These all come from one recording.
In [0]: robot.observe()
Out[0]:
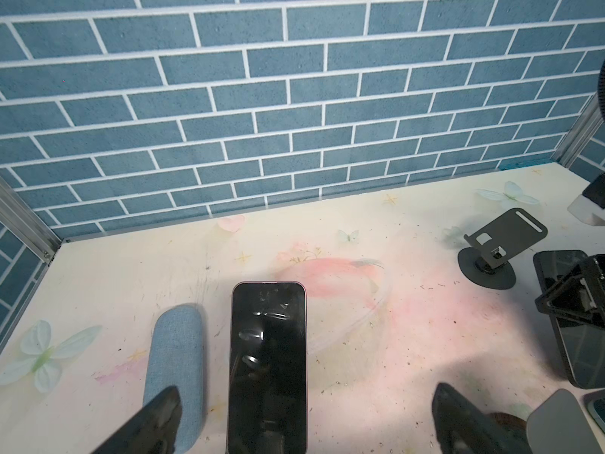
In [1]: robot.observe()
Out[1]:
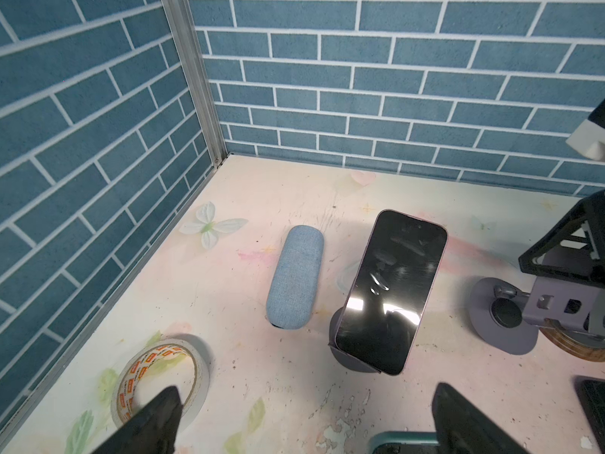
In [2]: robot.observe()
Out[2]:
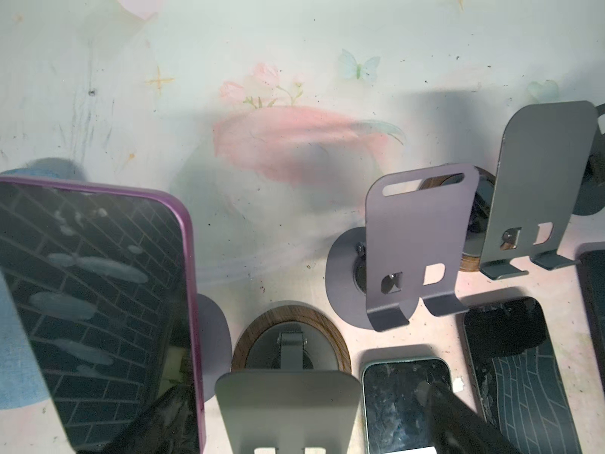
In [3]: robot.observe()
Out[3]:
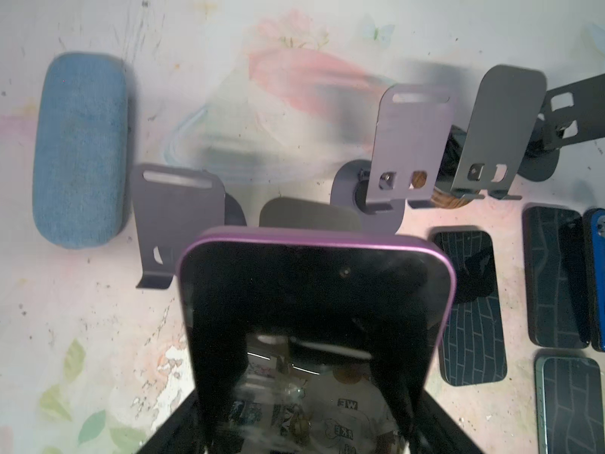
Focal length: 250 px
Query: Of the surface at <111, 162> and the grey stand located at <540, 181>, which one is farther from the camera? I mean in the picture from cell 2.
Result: the surface at <111, 162>
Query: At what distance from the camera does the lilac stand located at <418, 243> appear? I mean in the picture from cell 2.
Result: 140 millimeters
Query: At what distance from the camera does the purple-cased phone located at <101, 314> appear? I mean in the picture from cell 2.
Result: 101 millimeters
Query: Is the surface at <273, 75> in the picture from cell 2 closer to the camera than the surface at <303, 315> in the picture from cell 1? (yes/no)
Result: yes
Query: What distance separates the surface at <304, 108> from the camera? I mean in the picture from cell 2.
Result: 256 millimeters
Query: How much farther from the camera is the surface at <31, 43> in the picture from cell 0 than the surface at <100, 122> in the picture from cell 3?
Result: 119 millimeters
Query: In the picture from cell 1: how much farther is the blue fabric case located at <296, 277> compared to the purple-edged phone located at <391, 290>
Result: 87 millimeters
